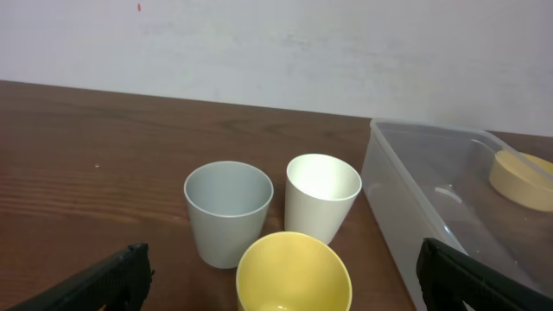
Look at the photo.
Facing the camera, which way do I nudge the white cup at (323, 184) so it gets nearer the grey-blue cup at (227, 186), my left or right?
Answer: Right.
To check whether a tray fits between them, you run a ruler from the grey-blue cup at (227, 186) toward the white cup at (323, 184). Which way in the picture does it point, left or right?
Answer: Right.
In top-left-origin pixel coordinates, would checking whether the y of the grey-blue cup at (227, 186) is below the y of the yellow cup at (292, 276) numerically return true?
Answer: Yes.
